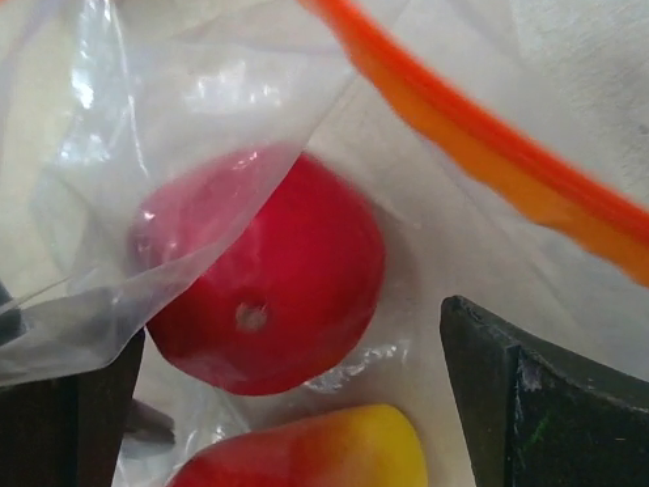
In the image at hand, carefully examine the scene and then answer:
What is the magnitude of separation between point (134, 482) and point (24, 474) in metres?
0.20

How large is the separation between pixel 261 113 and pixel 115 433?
0.12m

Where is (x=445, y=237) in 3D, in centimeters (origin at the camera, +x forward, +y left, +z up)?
(16.5, -3.8, 0.2)

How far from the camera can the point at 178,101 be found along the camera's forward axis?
21.0 cm

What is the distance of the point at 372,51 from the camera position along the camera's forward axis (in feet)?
0.55

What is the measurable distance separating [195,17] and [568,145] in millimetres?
147

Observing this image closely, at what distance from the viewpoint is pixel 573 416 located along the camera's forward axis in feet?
0.26

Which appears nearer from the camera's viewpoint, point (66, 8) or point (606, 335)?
point (606, 335)

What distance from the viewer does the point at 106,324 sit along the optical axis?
0.12 m

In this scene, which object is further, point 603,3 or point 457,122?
point 457,122

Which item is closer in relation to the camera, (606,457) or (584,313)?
(606,457)

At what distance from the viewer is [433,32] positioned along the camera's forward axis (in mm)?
158

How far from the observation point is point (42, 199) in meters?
0.26

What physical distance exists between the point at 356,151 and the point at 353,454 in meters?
0.10

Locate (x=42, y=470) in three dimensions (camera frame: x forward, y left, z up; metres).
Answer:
(0.086, 0.049, -0.040)

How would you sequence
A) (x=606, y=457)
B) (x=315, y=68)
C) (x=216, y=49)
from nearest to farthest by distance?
(x=606, y=457)
(x=315, y=68)
(x=216, y=49)

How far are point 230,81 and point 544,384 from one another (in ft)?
0.52

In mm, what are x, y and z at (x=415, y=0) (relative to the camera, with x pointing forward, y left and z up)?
(160, -28, 75)

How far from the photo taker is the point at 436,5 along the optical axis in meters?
0.16

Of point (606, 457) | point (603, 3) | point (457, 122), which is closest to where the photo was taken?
point (606, 457)

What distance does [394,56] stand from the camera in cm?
16.6

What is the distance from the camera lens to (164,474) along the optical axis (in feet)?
0.79

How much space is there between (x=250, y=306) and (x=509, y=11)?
109 mm
